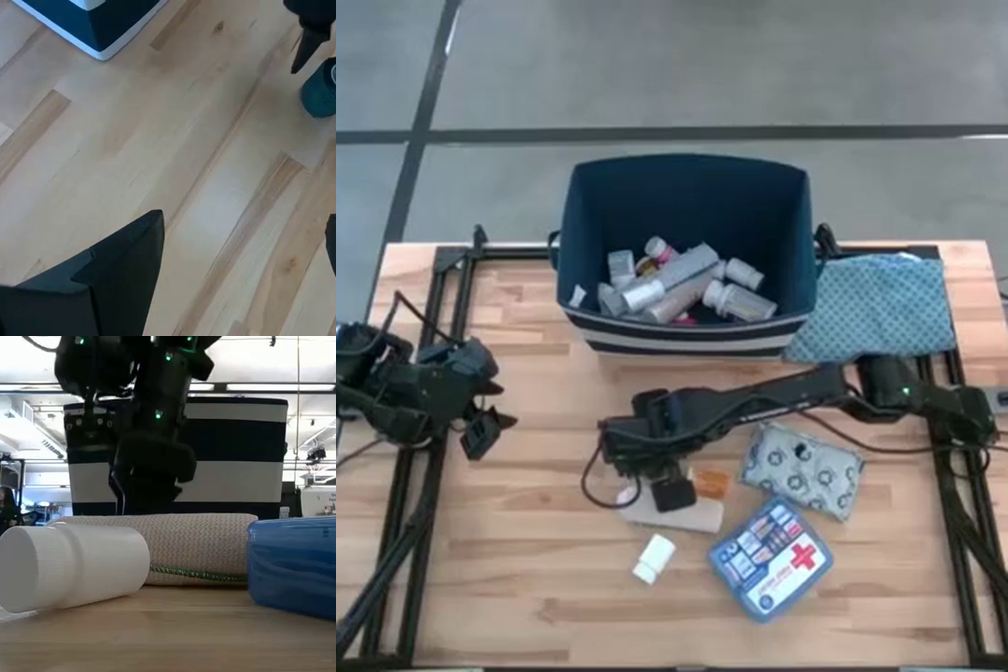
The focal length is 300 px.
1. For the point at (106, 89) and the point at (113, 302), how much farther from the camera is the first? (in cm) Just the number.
24.6
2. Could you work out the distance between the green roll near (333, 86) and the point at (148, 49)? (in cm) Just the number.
19.3
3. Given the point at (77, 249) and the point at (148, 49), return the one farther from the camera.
point at (148, 49)
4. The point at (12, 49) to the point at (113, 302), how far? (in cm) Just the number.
32.0
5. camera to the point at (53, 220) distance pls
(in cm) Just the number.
28.6
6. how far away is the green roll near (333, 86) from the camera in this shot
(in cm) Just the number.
27.5
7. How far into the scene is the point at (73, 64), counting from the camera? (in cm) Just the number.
31.9
